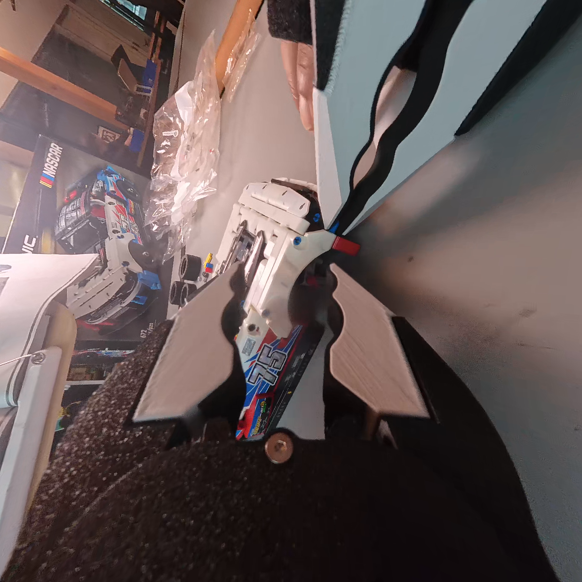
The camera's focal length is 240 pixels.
**Question:** how far the grey table located at (472, 283) from pixel (54, 5)
**Answer:** about 742.6 cm

**Question:** Could you check which is nearer to the camera, the grey table located at (472, 283) or pixel (326, 240)?
**Answer:** the grey table located at (472, 283)

**Question:** Need the camera-distance difference: pixel (54, 5) minus pixel (566, 474).
**Answer:** about 401.6 cm

**Question:** Estimate how far from the lens pixel (490, 205) is.
**Answer:** about 10.7 cm

**Question:** Let me check the distance from pixel (94, 404) to pixel (326, 240).
**Answer:** about 12.0 cm

**Question:** Is pixel (79, 104) less than 200 cm out from the lens? Reply YES or NO.
**Answer:** NO

**Question:** From the camera, how far is pixel (94, 404)?
**Answer:** about 6.3 cm

